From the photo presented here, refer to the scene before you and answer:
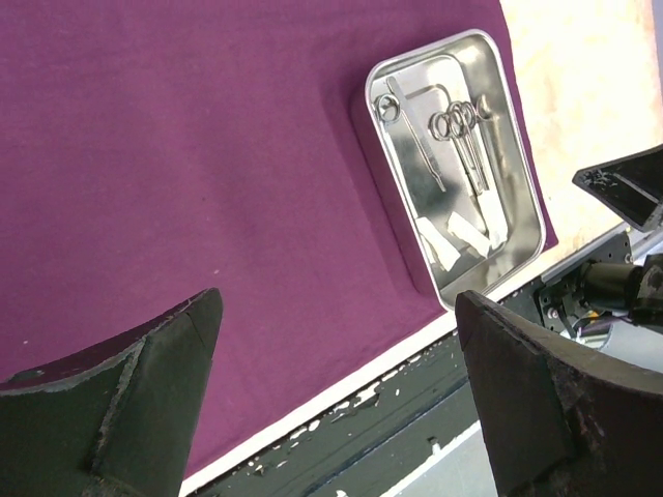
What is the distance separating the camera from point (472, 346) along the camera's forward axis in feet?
0.428

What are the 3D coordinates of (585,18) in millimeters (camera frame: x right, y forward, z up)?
(317, 509, 294)

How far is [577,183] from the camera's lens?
1.151ft

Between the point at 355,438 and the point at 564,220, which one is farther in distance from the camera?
the point at 564,220

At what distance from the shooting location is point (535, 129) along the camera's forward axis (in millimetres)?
483

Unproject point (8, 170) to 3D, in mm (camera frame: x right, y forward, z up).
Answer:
(-216, 264, 52)

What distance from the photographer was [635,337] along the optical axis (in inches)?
24.05

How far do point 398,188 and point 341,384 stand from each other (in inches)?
7.65

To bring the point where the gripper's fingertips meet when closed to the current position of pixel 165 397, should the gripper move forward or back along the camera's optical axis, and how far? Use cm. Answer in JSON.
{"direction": "back", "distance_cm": 4.7}

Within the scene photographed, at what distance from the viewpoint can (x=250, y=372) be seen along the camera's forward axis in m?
0.348

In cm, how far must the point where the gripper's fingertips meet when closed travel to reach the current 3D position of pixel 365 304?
24.8

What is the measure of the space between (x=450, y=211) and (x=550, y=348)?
353 millimetres

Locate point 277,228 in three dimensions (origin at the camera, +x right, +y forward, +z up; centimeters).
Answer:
(-5.1, 34.9, 1.8)

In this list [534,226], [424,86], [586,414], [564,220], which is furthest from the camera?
[564,220]

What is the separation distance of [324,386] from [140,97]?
288 mm

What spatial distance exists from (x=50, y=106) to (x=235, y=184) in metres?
0.134

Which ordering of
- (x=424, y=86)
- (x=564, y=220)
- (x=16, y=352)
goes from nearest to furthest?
1. (x=16, y=352)
2. (x=424, y=86)
3. (x=564, y=220)

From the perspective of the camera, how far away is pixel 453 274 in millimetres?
436

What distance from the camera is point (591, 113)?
1.733 ft

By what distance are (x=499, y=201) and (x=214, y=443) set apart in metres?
0.380

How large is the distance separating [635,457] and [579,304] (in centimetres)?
54.8

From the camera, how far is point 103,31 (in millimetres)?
281

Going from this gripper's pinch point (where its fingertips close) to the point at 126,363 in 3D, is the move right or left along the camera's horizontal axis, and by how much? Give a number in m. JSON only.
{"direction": "left", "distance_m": 0.045}

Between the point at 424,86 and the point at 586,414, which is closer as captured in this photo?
the point at 586,414

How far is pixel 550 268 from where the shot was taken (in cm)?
51.7

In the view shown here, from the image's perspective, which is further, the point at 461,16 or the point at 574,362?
the point at 461,16

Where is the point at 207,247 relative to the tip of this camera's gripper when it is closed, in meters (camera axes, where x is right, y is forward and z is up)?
(-0.105, 0.175, 0.020)
